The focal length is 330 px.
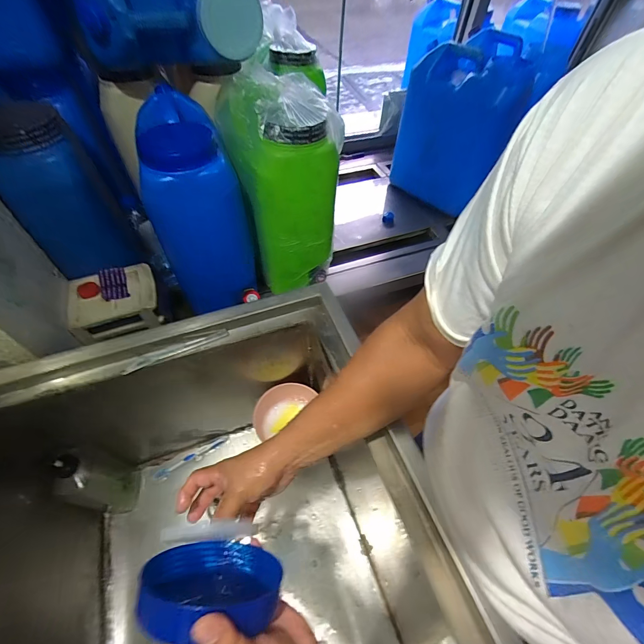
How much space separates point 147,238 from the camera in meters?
0.820

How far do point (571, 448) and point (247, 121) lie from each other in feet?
2.214

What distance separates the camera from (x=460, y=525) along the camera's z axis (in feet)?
1.128

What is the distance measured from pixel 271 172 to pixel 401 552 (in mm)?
855

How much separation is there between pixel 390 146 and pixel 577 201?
1.591m

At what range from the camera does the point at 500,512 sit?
293 millimetres

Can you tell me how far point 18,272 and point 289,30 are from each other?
2.894 ft

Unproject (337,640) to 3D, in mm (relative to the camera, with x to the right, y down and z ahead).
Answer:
(29, 606, 624)

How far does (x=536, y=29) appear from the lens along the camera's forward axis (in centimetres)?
173.6

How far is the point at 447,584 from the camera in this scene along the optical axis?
14.62 inches

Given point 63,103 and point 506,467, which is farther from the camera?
point 63,103

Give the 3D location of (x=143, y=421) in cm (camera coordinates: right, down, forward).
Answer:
(-46.7, 26.0, 85.8)

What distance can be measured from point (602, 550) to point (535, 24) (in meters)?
2.511

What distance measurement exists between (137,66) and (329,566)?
1125 millimetres

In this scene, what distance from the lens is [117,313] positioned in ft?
2.211

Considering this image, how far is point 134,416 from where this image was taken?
0.854 metres

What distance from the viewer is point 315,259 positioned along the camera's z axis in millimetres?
810

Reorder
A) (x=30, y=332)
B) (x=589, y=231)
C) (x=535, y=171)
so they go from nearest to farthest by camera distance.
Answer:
1. (x=589, y=231)
2. (x=535, y=171)
3. (x=30, y=332)

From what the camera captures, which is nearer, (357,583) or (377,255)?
(357,583)

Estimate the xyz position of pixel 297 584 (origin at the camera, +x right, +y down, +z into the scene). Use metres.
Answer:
(-0.050, 0.543, 0.678)

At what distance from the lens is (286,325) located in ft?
1.910

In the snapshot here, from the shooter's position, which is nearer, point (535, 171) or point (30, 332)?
point (535, 171)

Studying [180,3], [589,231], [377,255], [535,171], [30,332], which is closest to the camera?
[589,231]
